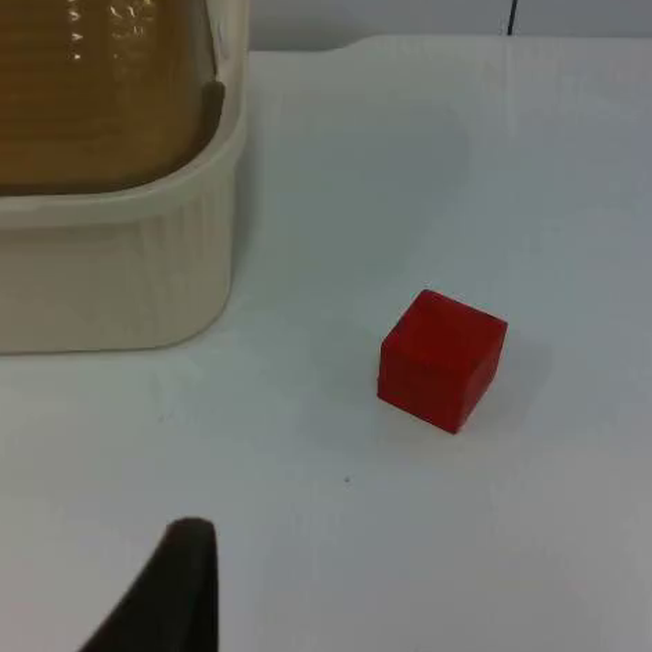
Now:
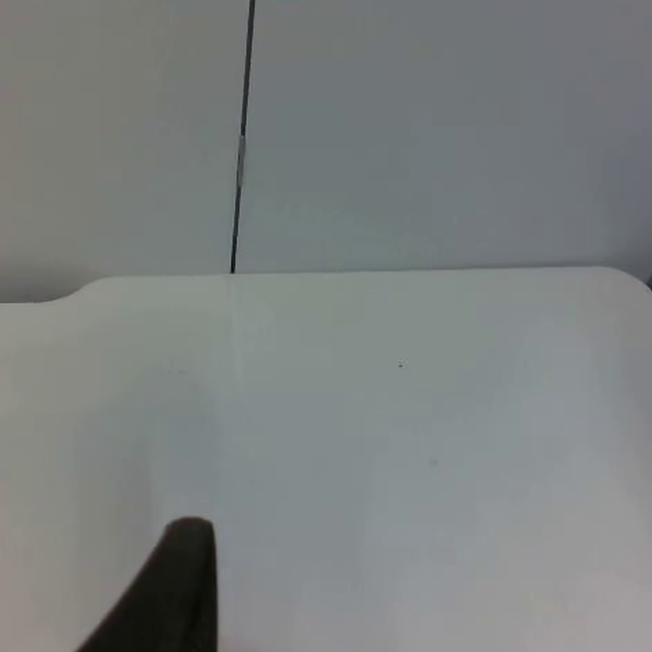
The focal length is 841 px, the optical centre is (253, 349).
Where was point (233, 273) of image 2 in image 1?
[509, 35]
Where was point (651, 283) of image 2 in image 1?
out of view
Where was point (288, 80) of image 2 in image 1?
out of view
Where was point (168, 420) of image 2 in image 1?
[432, 145]
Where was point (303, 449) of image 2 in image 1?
[574, 176]
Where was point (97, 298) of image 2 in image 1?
[368, 50]
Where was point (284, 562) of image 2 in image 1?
[545, 261]
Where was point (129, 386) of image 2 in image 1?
[395, 118]
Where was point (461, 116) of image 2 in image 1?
out of view
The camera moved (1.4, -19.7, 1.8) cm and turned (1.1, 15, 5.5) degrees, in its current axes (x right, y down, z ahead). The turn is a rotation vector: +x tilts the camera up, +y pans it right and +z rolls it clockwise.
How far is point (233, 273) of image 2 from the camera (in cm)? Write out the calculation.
In image 1: (509, 35)
Lens distortion: small
Without the rotation = (509, 35) rotated by (-1.1, -15, -5.5) degrees = (252, 53)
Parallax in y = 53 - 273 = -220 px
Pixels from centre = 53 - 349 = -296 px
Depth = (focal length * move down - pixels from centre * move ahead) / parallax = (841 * (-19.7) - (-296) * 1.8) / (-220) = (-16567.7 - (-532.8)) / (-220) = -16034.9 / (-220) = 72.9 cm
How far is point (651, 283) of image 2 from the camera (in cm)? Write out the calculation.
In image 1: out of view, so can't triangulate
Depth: about 80.8 cm
